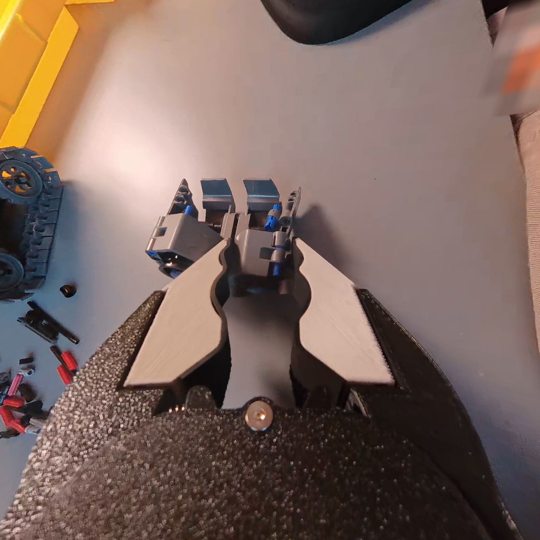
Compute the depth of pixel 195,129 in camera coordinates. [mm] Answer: The camera is 199 mm from pixel 195,129.
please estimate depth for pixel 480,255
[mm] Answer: Depth: 141 mm.
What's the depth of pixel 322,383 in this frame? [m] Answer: It's roughly 0.070 m from the lens.
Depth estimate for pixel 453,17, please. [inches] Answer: Approximately 6.7 in.
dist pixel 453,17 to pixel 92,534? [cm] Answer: Estimated: 30.7 cm.
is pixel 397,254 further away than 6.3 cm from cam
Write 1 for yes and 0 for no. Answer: 1
